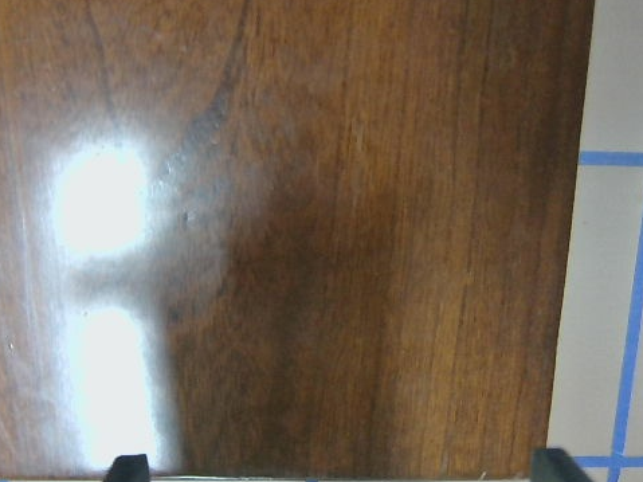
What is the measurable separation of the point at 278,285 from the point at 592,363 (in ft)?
1.13

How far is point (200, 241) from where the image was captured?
0.23 metres

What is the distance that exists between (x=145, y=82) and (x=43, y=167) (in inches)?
1.89

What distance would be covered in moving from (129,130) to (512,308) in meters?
0.16

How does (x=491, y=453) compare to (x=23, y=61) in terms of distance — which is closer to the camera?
(x=23, y=61)

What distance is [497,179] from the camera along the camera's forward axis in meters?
0.23

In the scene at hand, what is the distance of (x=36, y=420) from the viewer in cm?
24.0

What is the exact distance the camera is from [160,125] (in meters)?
0.22

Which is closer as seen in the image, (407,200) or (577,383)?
(407,200)

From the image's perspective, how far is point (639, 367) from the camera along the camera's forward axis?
0.49 meters

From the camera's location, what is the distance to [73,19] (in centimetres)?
20.9

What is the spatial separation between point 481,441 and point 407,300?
6.8 cm

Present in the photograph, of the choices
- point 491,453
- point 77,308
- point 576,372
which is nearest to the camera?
point 77,308

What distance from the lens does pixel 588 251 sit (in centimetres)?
46.6

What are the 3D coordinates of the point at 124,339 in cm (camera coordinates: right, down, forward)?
(-7.6, 3.8, 23.5)

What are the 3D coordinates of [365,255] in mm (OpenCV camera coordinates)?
(17, 6, 235)

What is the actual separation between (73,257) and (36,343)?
0.123ft

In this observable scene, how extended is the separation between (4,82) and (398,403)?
7.42 inches

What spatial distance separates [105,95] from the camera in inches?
8.47

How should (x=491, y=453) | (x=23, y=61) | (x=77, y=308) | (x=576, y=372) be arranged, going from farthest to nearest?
(x=576, y=372) > (x=491, y=453) > (x=77, y=308) > (x=23, y=61)

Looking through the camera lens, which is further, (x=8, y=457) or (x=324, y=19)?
(x=8, y=457)

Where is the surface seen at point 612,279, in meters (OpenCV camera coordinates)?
(0.215, 0.029, 0.472)

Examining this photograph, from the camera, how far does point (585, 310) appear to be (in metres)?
0.48
